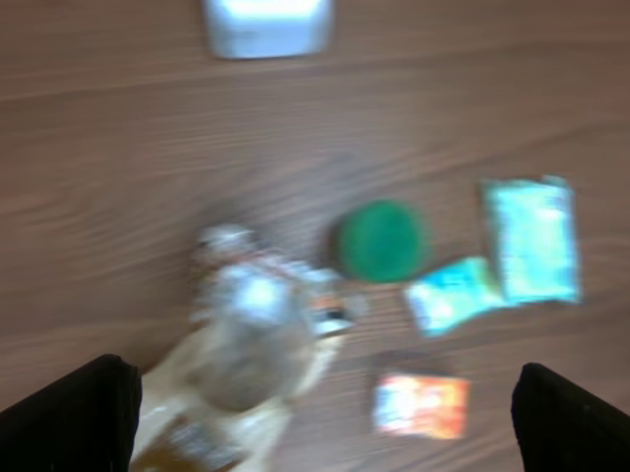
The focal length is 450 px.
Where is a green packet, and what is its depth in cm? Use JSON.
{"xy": [529, 206], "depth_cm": 43.8}
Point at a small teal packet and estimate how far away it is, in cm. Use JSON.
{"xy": [454, 293], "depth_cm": 41.1}
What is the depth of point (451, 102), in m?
0.461
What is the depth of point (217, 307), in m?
0.408
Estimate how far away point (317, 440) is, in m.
0.411
